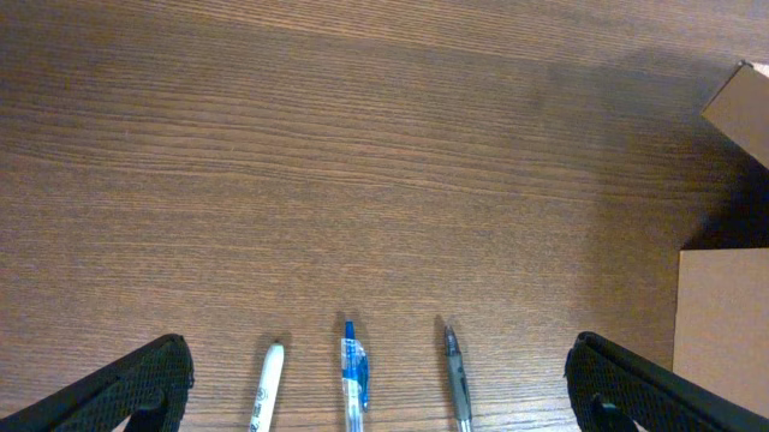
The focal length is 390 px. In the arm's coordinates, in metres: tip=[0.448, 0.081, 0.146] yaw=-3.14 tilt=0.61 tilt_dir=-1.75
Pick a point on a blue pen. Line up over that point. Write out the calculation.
Blue pen: at (353, 354)
Where the gripper would land: (352, 304)
Error right in the image ~ 0.001 m
Error up in the image ~ -0.029 m
Image right, in the arm's axes = (cos(yaw), sin(yaw)) = (cos(-3.14), sin(-3.14)) = (-1.000, -0.002)
Image up, in the arm's axes = (-sin(yaw), cos(yaw)) = (0.002, -1.000)
Move = error right * image right + error up * image up = 0.001 * (-1.000, -0.002) + (-0.029) * (0.002, -1.000) = (-0.001, 0.029) m
New position = tip + move = (0.448, 0.081) + (-0.001, 0.029) = (0.447, 0.110) m
Length of the move = sqrt((-0.001)**2 + 0.029**2) = 0.029 m
Lined up before the move (within 0.02 m)? 0.029 >= 0.02, so no
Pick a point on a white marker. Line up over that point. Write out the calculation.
White marker: at (273, 359)
Where the gripper would land: (352, 304)
Error right in the image ~ -0.047 m
Error up in the image ~ -0.031 m
Image right, in the arm's axes = (cos(yaw), sin(yaw)) = (cos(-3.14), sin(-3.14)) = (-1.000, -0.002)
Image up, in the arm's axes = (-sin(yaw), cos(yaw)) = (0.002, -1.000)
Move = error right * image right + error up * image up = -0.047 * (-1.000, -0.002) + (-0.031) * (0.002, -1.000) = (0.047, 0.031) m
New position = tip + move = (0.448, 0.081) + (0.047, 0.031) = (0.495, 0.112) m
Length of the move = sqrt(0.047**2 + 0.031**2) = 0.056 m
Lined up before the move (within 0.02 m)? 0.056 >= 0.02, so no
